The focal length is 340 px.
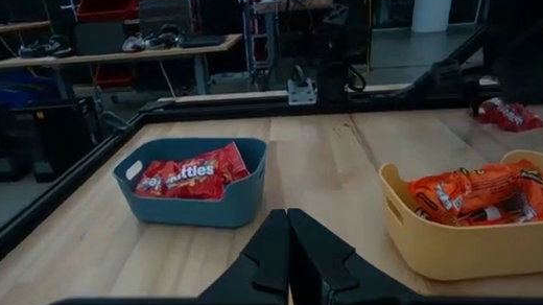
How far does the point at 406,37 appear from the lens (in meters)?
5.193

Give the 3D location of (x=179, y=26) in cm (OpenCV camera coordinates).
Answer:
(-75.6, -102.2, 274.8)

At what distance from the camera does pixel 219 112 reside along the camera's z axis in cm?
64.4

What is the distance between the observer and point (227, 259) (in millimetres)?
296

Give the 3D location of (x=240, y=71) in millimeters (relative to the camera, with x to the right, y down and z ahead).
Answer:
(-339, -868, 3670)

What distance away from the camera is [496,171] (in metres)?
0.264

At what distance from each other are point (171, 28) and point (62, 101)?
91.7cm

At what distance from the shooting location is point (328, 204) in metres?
0.368

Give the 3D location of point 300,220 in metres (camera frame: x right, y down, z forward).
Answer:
(0.008, 0.019, 0.094)

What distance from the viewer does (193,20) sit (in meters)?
2.855

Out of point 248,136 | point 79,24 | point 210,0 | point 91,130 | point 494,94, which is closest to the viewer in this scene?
point 248,136

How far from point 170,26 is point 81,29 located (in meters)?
0.652

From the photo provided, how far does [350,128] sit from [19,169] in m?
2.619

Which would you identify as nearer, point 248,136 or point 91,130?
point 248,136

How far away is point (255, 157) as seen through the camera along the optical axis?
0.383 metres

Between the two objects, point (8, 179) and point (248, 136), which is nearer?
point (248, 136)

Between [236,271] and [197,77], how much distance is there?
271.5 centimetres

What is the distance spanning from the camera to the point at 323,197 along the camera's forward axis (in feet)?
1.243

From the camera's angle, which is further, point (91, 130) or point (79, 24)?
point (79, 24)

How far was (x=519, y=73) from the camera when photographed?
0.423m

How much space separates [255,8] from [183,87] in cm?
85.8

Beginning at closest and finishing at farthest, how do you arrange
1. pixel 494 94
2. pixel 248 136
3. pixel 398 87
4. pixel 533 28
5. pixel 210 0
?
pixel 533 28 → pixel 248 136 → pixel 494 94 → pixel 398 87 → pixel 210 0

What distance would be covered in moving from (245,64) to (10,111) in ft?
7.142
